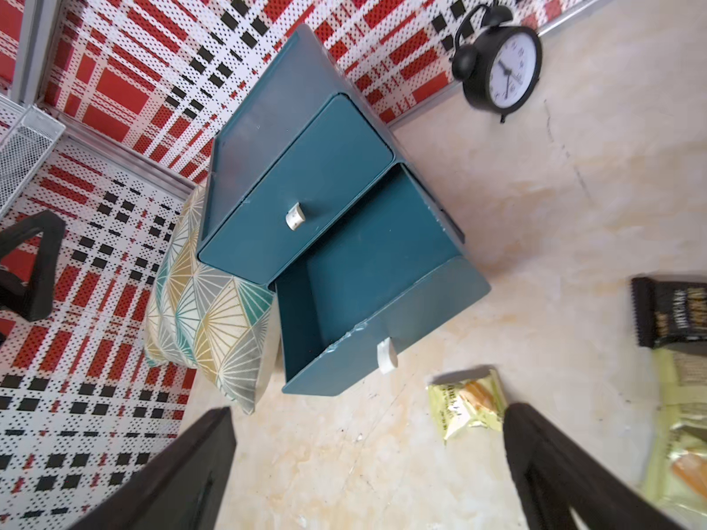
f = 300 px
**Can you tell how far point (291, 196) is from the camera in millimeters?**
around 258 mm

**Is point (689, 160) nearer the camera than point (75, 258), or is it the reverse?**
point (689, 160)

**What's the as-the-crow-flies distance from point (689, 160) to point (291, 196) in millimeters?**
around 343 mm

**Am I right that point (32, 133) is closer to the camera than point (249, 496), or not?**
nope

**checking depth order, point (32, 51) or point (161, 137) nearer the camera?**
point (32, 51)

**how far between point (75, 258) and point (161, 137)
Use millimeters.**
around 295 mm

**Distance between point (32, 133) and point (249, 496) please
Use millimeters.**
around 692 mm

